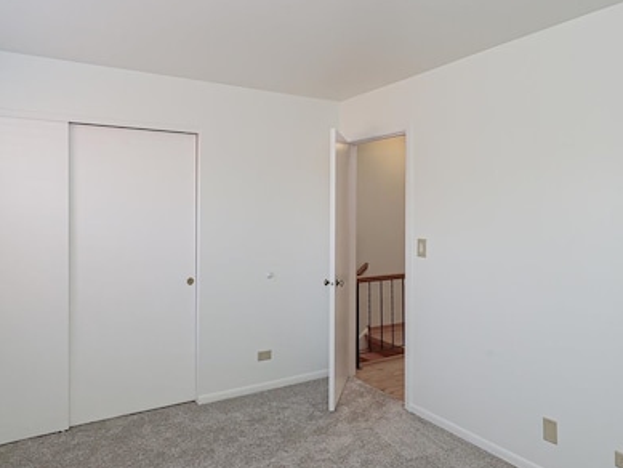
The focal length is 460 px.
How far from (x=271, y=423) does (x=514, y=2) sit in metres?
2.94

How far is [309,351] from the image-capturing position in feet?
13.5

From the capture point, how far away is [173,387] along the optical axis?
3542mm

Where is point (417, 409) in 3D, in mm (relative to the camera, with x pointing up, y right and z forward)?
(-1278, 772, 3416)

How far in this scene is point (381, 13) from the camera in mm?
2298

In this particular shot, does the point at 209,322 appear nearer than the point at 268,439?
No

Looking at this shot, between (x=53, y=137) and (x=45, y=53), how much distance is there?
526 millimetres

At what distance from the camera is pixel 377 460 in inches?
109

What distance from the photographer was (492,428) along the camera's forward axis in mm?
2886

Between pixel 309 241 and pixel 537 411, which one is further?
pixel 309 241

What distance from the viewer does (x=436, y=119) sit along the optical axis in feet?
10.5

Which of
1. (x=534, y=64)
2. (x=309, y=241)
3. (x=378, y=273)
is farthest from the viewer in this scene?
(x=378, y=273)

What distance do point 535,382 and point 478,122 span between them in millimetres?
1584

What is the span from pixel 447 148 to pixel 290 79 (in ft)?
4.23

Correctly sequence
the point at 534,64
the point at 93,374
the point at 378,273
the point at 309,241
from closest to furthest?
the point at 534,64, the point at 93,374, the point at 309,241, the point at 378,273

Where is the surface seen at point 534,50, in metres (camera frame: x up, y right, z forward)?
(1.04, 1.26, 2.57)

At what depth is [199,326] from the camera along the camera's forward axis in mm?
3589

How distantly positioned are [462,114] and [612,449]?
6.66ft

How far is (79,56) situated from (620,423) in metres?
3.72

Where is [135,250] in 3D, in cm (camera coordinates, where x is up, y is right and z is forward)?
(-12, -129, 336)

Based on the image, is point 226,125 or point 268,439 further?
point 226,125

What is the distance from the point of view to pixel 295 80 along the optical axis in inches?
138

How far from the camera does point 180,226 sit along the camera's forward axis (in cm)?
352
